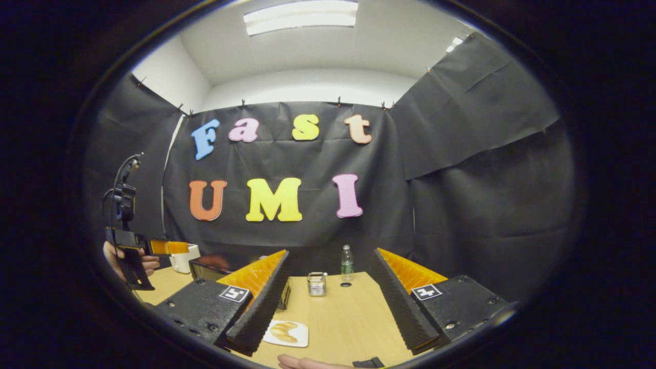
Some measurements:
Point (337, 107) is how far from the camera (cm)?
131 centimetres

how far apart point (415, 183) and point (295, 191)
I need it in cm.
77 centimetres

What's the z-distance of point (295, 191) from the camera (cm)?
104 centimetres

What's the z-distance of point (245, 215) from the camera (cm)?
95 centimetres

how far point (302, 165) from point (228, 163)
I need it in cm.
54 centimetres

